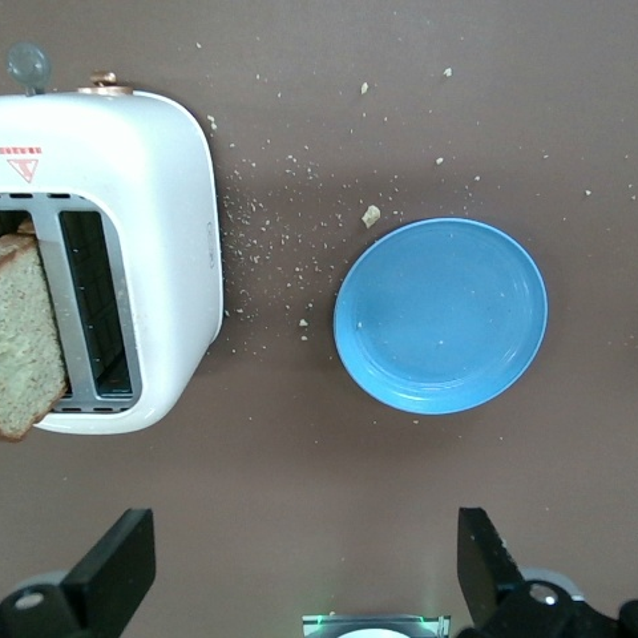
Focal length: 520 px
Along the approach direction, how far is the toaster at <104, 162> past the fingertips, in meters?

0.14 m

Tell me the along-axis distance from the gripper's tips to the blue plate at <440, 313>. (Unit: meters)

0.34 m

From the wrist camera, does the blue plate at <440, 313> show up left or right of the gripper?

Right

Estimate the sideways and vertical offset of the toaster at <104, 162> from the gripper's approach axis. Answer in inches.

5 in to the left, 6 in up

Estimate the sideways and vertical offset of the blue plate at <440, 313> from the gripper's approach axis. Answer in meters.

0.11 m to the right, 0.04 m up

